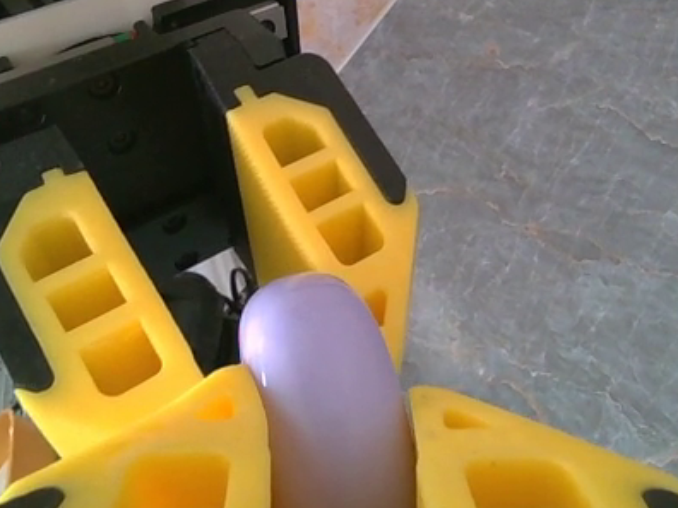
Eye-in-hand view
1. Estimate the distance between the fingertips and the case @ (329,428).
1.5 cm
